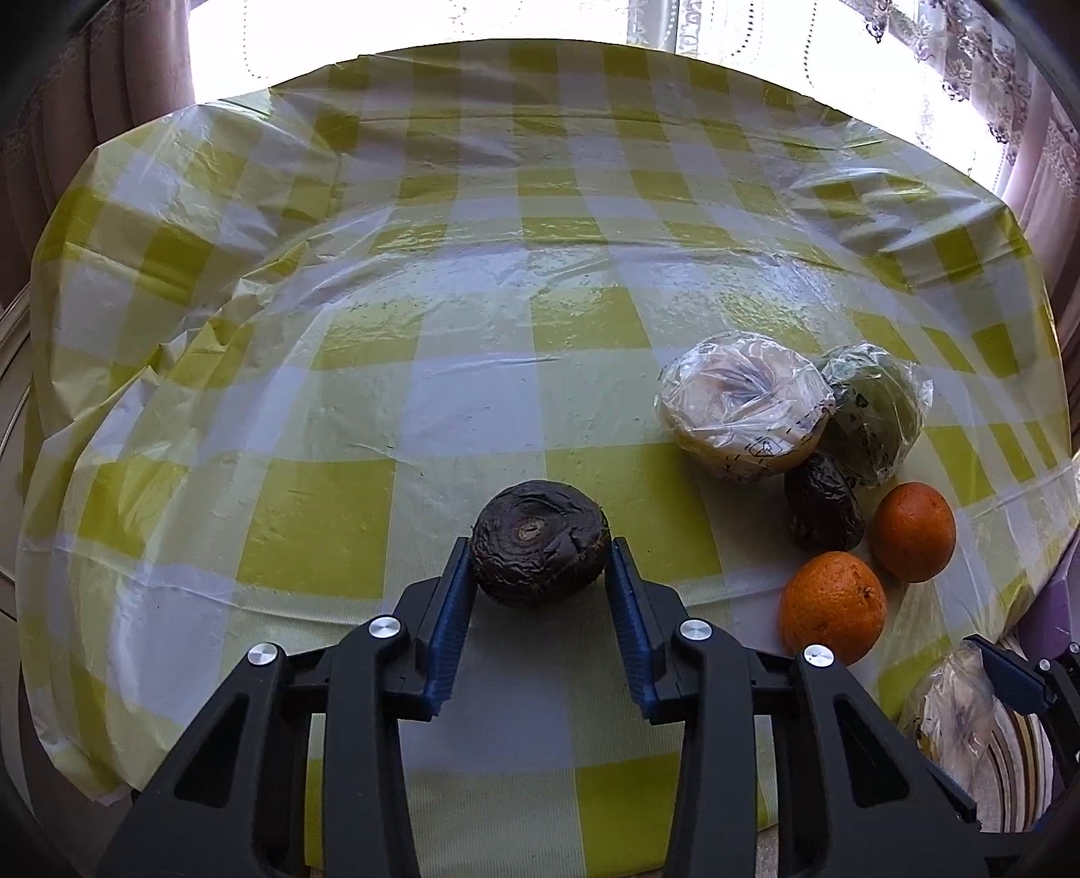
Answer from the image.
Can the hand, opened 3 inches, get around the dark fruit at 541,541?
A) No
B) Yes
B
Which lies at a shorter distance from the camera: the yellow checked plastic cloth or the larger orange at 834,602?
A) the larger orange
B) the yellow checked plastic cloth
A
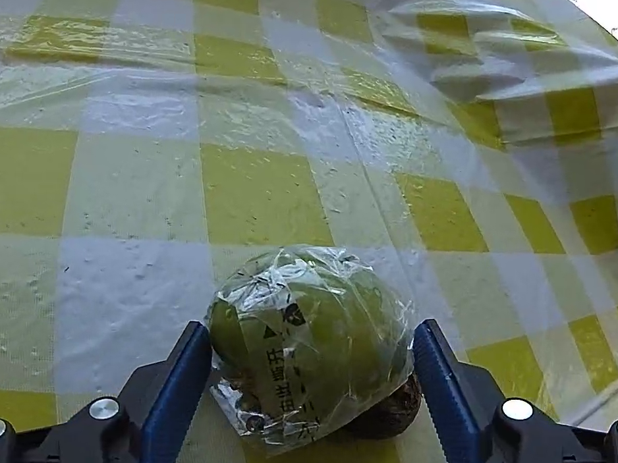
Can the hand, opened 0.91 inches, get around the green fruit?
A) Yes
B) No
B
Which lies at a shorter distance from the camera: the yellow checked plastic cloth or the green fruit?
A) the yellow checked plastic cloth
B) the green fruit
B
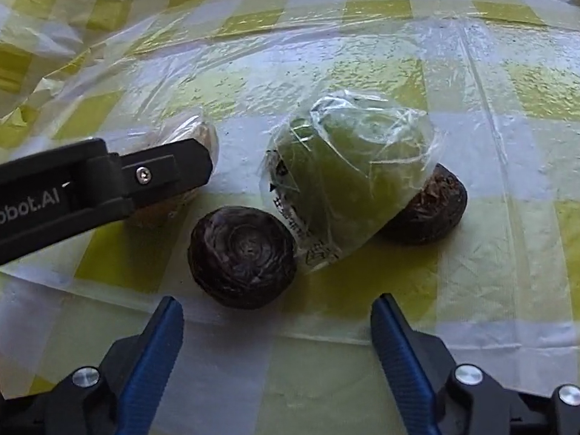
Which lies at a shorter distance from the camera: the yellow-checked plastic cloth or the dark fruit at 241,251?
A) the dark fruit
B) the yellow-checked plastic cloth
A
